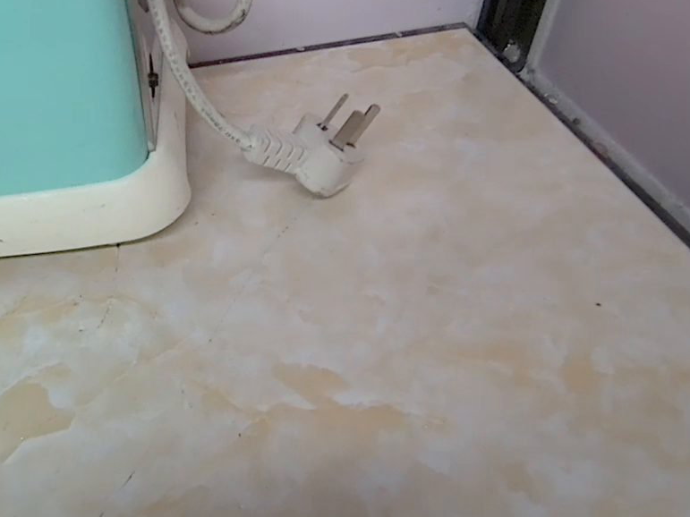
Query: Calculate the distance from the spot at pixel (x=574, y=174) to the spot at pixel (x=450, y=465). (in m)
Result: 0.182
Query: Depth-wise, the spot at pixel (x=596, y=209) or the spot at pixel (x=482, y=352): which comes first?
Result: spot at pixel (x=482, y=352)
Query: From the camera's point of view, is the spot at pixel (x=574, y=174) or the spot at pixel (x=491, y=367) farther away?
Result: spot at pixel (x=574, y=174)
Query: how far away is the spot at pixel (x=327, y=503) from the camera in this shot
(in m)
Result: 0.206
